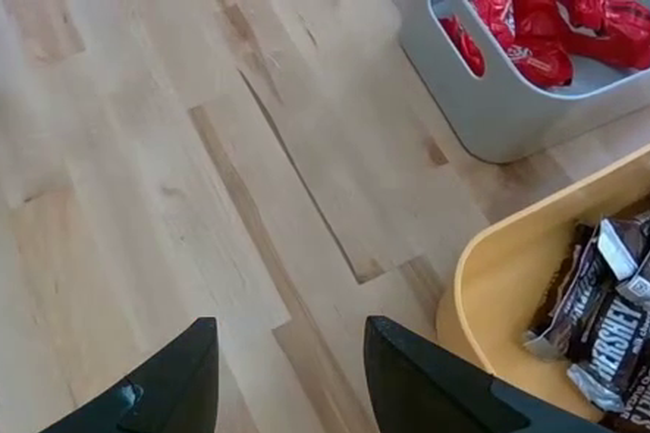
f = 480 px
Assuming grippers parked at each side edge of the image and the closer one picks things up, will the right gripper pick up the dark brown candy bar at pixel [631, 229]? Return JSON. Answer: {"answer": "yes"}
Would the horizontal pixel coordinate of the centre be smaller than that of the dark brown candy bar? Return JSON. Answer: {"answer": "yes"}
